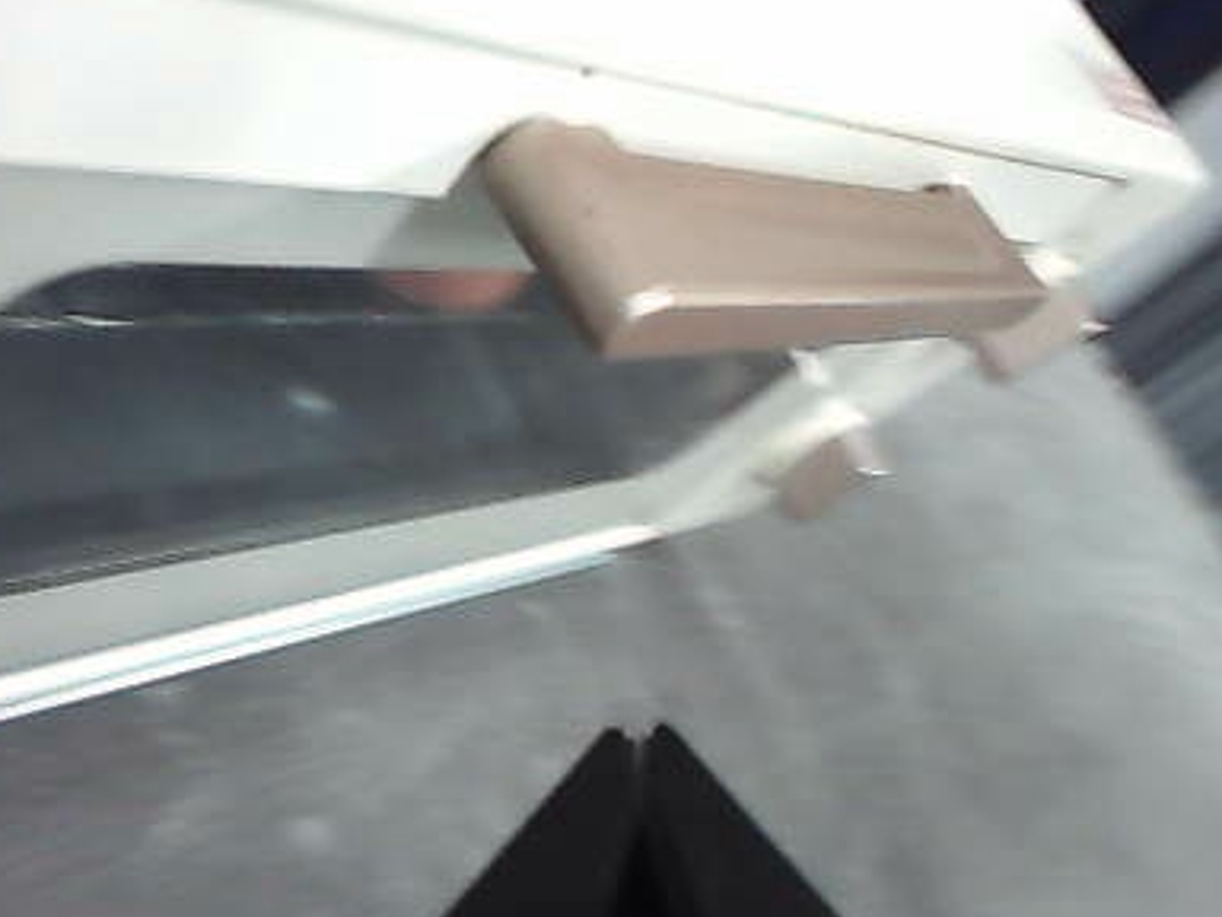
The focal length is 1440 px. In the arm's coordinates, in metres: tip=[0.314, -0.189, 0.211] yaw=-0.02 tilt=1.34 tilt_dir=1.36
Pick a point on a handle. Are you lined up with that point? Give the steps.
Handle: pixel (762, 262)
Spot straight below the gripper: below the image
Gap right in the image ≈ 0.007 m
Gap up in the image ≈ 0.075 m
Image right, in the arm's axes = (cos(yaw), sin(yaw)) = (cos(-0.02), sin(-0.02)) = (1.000, -0.020)
Image up, in the arm's axes = (-sin(yaw), cos(yaw)) = (0.020, 1.000)
Move = gap right × image right + gap up × image up = 0.007 × (1.000, -0.020) + 0.075 × (0.020, 1.000) = (0.009, 0.075) m
Target = tip + move = (0.314, -0.189) + (0.009, 0.075) = (0.323, -0.114) m
Length of the move = √(0.009² + 0.075²) = 0.076 m
Lined up (within 0.02 m)? 0.076 ≥ 0.02, so no
